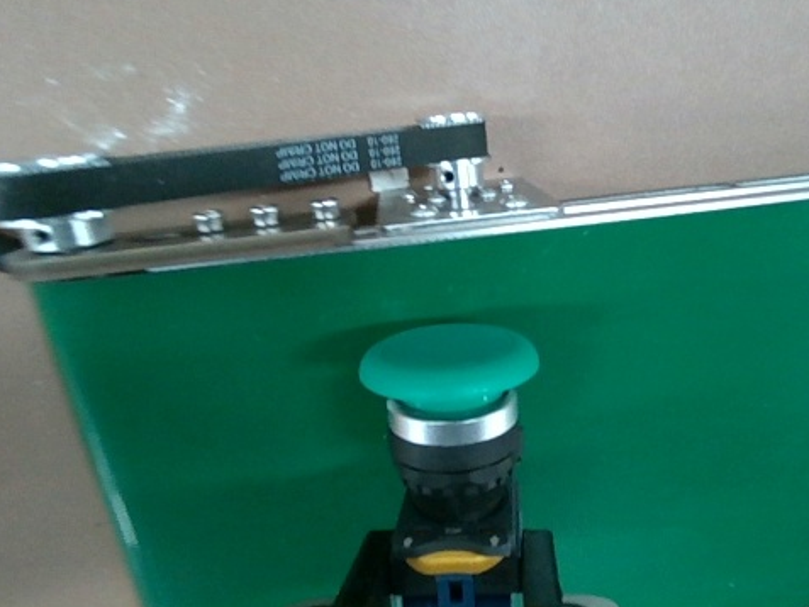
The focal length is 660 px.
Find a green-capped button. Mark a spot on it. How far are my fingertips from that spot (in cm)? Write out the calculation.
Where the fingertips would meet: at (459, 569), depth ≈ 16.4 cm
Green-capped button: at (448, 370), depth ≈ 13.9 cm
Forward = object depth − fingertip depth = 13.9 − 16.4 = -2.5 cm
Right of the fingertips ≈ -0.1 cm
Down from the fingertips ≈ -5.2 cm
Straight-line distance = √(forward² + right² + down²) = √((-2.5)² + (-0.1)² + (-5.2)²) = 5.8 cm
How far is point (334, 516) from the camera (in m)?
0.188
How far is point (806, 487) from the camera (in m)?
0.214
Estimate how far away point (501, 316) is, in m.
0.176
